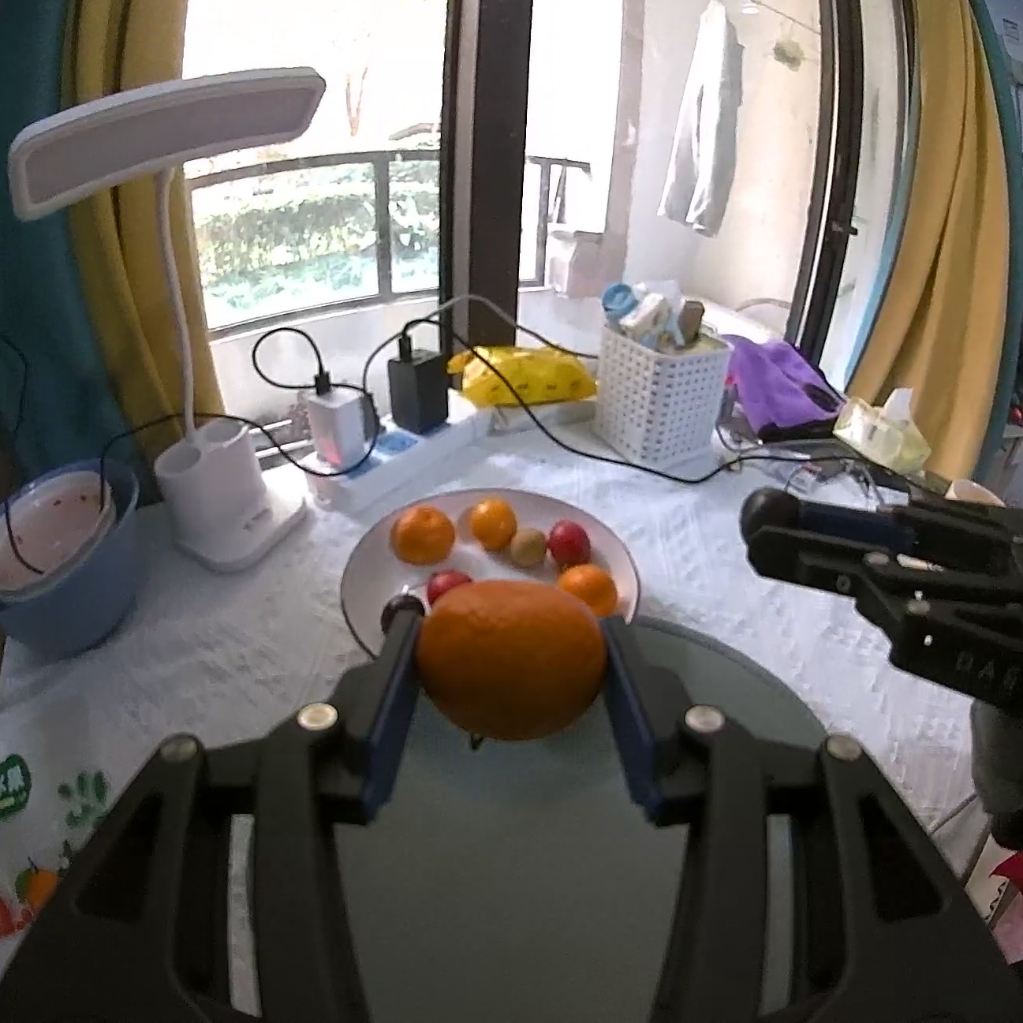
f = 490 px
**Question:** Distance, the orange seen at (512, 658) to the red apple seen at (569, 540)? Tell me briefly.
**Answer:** Around 8.6 inches.

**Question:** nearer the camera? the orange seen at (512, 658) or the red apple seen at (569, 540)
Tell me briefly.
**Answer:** The orange is in front.

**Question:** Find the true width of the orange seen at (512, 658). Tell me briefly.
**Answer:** Approximately 1.6 inches.

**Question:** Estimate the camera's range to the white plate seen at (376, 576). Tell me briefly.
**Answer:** The camera is 11.7 inches from the white plate seen at (376, 576).

